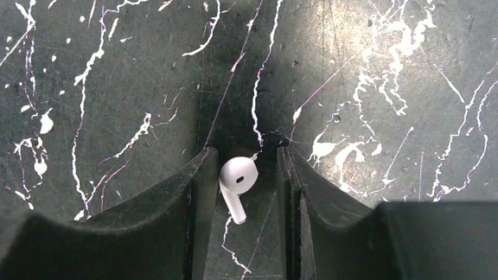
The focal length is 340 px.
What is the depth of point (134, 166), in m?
0.16
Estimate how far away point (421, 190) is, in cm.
15.6
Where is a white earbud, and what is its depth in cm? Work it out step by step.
Pixel: (239, 172)
Opposite edges: (229, 210), (243, 156)
Apparent size = sqrt((243 - 229)**2 + (210 - 156)**2) = 56 px
True size ~ 2.7 cm
Depth = focal length * true size / apparent size = 340 * 2.7 / 56 = 16.4 cm
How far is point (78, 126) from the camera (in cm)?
15.2
